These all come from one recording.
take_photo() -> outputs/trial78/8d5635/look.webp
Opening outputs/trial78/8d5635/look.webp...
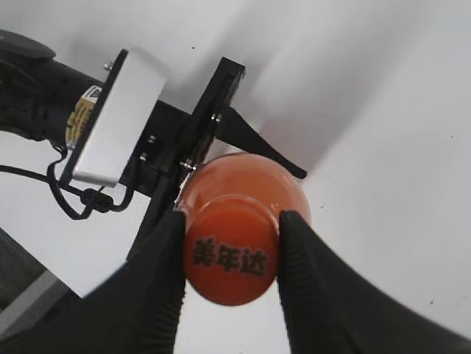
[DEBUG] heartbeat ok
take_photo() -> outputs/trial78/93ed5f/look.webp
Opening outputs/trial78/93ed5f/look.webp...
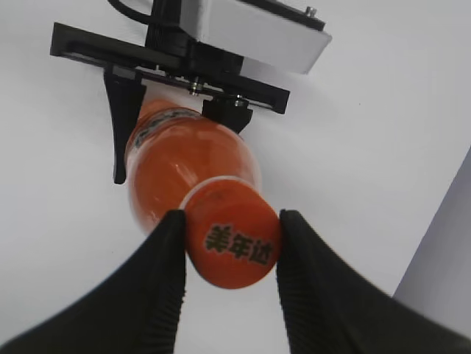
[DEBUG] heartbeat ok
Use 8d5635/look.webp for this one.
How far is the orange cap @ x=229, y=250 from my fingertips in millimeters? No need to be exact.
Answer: 19mm
